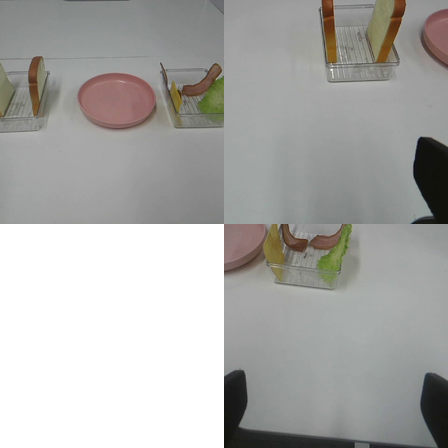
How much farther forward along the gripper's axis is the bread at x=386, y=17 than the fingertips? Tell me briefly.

Close to 0.369m.

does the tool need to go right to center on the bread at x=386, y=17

yes

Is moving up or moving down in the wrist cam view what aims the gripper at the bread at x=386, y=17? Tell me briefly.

Up in the wrist-cam view.

